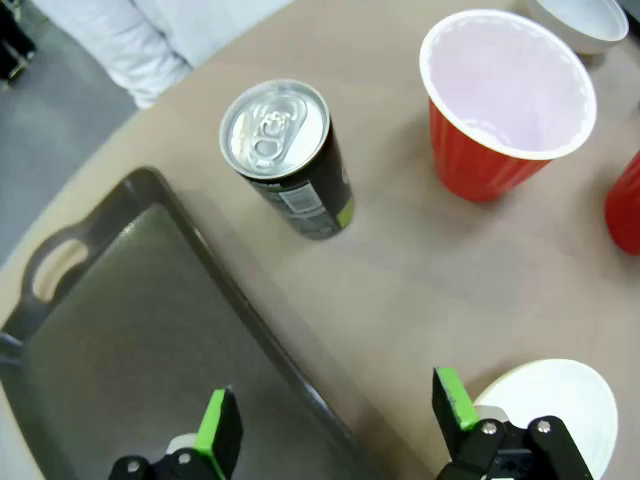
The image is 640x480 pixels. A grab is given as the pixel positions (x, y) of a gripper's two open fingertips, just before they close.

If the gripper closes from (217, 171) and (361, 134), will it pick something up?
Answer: Yes

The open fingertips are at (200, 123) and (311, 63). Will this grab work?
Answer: No

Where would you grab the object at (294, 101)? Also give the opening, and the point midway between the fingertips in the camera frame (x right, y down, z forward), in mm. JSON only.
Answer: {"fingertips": [[225, 188], [351, 125]], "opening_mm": 73, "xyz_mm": [-16, -46, 181]}

